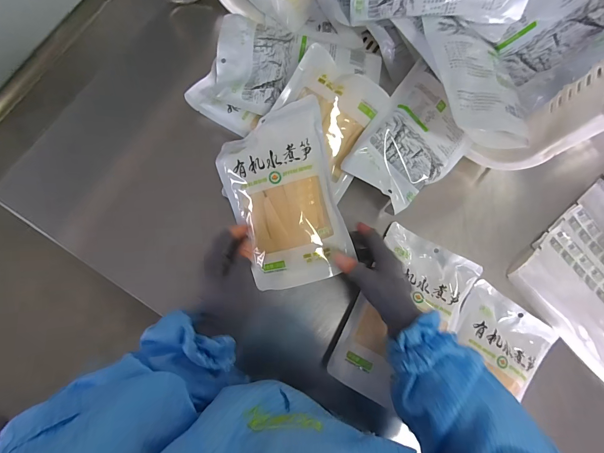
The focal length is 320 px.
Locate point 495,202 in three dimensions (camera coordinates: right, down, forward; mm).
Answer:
(338, -43, 553)

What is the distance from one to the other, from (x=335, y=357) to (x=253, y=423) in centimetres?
20.8

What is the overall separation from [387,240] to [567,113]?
308 mm

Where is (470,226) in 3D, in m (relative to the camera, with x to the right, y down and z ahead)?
(0.289, -0.001, 0.542)

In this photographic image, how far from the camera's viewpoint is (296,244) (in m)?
0.45

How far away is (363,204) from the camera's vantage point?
597mm

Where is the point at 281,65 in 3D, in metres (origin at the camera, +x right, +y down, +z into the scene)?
(-0.030, -0.238, 0.466)

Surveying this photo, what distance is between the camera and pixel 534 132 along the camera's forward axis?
0.50 meters

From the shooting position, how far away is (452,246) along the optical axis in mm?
546

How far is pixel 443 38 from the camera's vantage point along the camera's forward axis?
42.2 cm

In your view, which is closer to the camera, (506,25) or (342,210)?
(506,25)

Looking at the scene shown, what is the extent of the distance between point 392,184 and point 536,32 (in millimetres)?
288

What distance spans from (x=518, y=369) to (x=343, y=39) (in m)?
0.60

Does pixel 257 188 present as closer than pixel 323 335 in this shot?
Yes

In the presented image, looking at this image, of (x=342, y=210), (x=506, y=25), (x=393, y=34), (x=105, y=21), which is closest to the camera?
(x=506, y=25)

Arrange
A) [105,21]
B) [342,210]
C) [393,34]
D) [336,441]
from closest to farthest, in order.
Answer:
[336,441]
[393,34]
[342,210]
[105,21]

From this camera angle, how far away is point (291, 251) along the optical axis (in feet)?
1.49

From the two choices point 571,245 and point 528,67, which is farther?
point 571,245

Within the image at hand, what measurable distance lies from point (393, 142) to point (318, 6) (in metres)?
0.27

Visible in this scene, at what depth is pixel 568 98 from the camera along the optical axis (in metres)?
0.46

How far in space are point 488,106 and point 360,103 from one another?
164 millimetres

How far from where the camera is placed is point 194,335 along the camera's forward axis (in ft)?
1.15

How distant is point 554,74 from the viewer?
483 millimetres
